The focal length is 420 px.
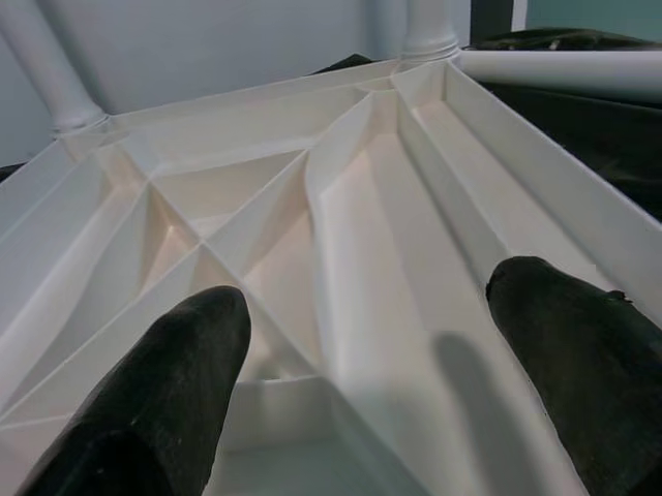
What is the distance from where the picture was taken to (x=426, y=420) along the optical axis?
12.4 cm

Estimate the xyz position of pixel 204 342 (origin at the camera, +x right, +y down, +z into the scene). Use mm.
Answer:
(-24, 17, 77)

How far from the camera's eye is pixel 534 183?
7.67 inches

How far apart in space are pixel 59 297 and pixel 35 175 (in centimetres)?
14.7

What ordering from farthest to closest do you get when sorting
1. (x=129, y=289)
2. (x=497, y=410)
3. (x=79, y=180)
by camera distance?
(x=79, y=180) > (x=129, y=289) > (x=497, y=410)

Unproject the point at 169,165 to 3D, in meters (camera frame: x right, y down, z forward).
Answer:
(-0.128, -0.064, 0.322)

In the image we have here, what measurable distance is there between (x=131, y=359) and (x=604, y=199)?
0.15 metres

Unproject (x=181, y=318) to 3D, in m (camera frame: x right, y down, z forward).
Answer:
(-0.029, 0.013, 0.078)

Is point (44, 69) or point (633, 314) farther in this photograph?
point (44, 69)

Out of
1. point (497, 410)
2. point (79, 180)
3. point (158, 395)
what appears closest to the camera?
point (158, 395)

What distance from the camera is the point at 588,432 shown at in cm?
6.8

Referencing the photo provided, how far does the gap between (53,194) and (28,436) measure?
19.1cm

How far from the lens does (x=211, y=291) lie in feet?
0.32

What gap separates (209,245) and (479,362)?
118mm

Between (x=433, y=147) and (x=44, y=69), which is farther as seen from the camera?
(x=44, y=69)

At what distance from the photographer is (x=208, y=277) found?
18.6cm

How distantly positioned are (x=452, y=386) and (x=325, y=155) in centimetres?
15.5

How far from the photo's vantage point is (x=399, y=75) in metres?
0.29

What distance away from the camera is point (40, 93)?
1.083 feet

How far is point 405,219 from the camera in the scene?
0.697 ft

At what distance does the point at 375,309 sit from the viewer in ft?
0.54

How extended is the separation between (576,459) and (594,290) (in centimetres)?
3.0

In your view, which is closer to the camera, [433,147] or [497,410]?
[497,410]
